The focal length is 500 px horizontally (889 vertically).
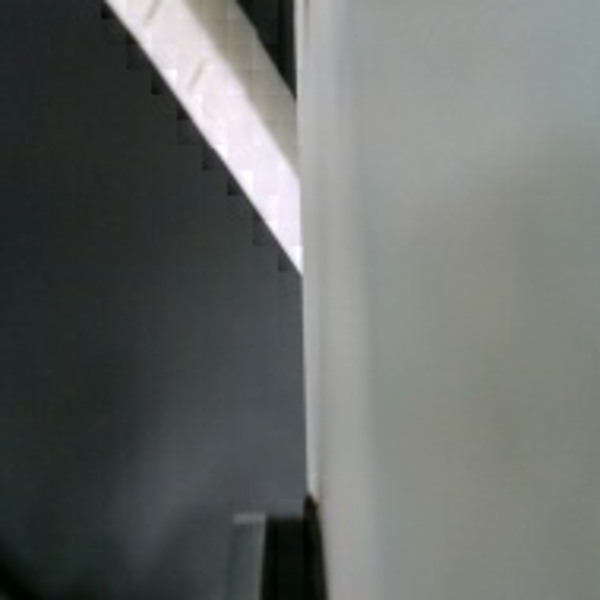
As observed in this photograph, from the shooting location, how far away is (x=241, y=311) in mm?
286

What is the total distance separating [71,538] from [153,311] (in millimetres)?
169

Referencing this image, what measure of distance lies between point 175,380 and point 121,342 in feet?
0.112

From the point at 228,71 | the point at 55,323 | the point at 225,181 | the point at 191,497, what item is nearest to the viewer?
the point at 228,71

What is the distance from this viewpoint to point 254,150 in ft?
0.686

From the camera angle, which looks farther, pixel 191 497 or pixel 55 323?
pixel 191 497

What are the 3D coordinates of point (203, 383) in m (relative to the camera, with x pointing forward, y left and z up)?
(0.311, 0.060, -0.029)

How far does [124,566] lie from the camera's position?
0.401 metres

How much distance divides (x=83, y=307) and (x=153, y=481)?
9.4cm

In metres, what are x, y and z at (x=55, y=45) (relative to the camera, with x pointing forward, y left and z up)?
(0.232, 0.113, 0.066)

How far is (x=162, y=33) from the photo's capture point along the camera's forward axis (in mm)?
192

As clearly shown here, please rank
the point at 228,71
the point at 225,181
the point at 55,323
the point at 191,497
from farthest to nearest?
the point at 191,497 → the point at 55,323 → the point at 225,181 → the point at 228,71

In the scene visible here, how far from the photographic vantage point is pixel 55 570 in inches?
16.22

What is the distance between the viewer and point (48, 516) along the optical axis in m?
0.382

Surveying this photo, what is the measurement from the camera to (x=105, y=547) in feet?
1.287

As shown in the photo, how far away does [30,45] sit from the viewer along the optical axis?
0.233 meters

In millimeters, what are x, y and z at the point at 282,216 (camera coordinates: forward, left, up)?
(220, 8, 21)

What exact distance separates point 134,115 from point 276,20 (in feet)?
0.254

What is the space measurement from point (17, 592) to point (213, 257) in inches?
11.58

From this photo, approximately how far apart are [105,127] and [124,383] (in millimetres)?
106

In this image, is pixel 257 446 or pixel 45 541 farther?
pixel 45 541

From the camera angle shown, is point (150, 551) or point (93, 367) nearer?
point (93, 367)

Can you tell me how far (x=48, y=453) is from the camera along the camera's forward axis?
0.353 metres
